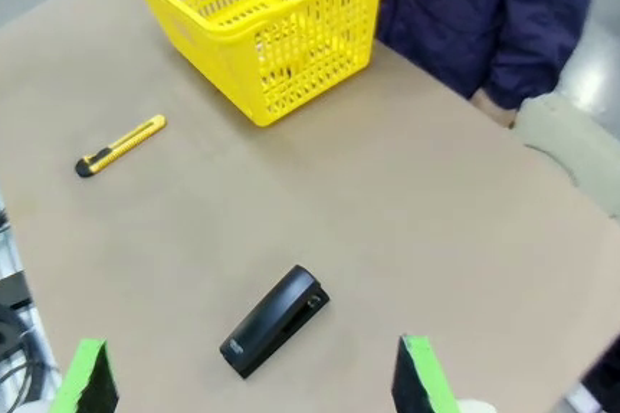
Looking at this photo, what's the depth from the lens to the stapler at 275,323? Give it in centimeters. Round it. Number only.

47

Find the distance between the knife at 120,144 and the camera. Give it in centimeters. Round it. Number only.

71

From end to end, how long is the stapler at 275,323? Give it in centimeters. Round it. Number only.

11

